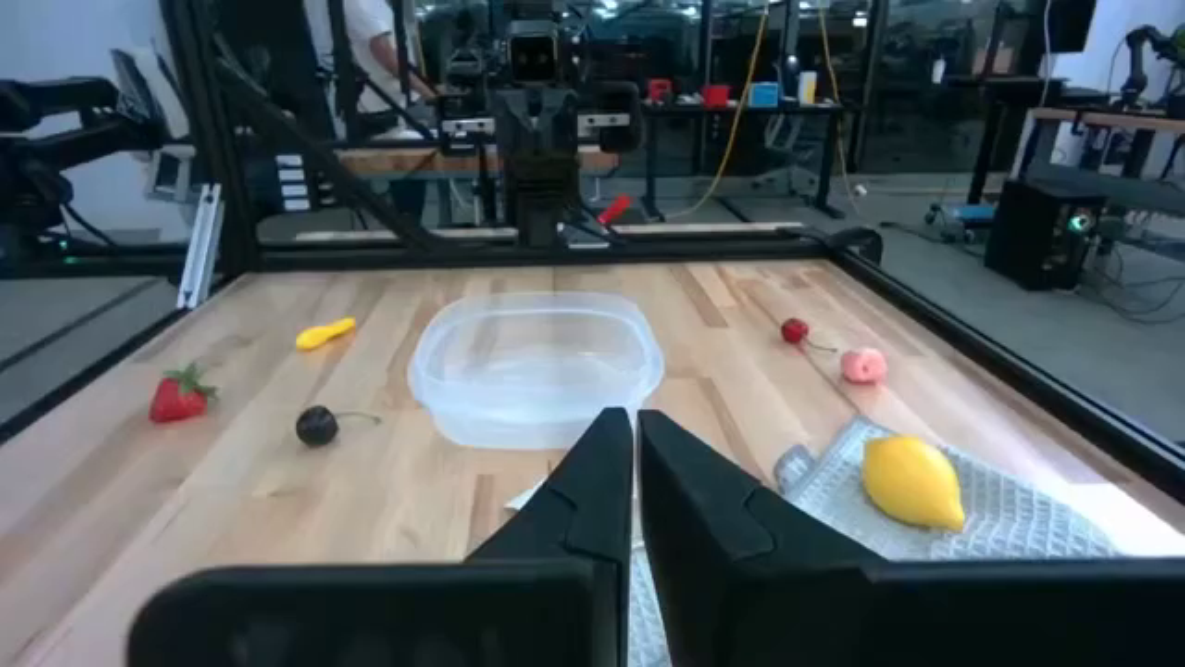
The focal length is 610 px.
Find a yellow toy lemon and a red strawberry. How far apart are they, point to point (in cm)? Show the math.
Yellow toy lemon: at (908, 473), depth ≈ 32.5 cm
Red strawberry: at (182, 397), depth ≈ 42.7 cm
Difference in the image plane ≈ 46.3 cm
Depth difference = 42.7 - 32.5 = 10.2 cm
Total distance = sqrt(difference in the image plane^2 + depth difference^2) = sqrt(46.3^2 + 10.2^2) = 47.4 cm
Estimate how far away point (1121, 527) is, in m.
0.338
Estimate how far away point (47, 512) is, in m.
0.344
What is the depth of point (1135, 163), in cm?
299.8
